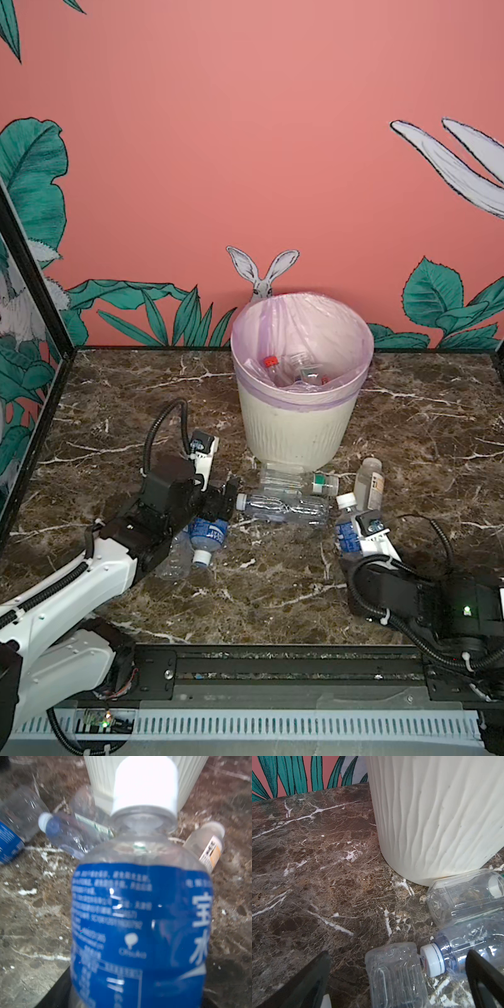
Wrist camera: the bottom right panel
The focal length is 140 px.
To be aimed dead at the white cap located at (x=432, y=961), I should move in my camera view down.
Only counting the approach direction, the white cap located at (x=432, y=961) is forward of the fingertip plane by 4.2 cm.
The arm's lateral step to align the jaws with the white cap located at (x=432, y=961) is 4.1 cm to the right.
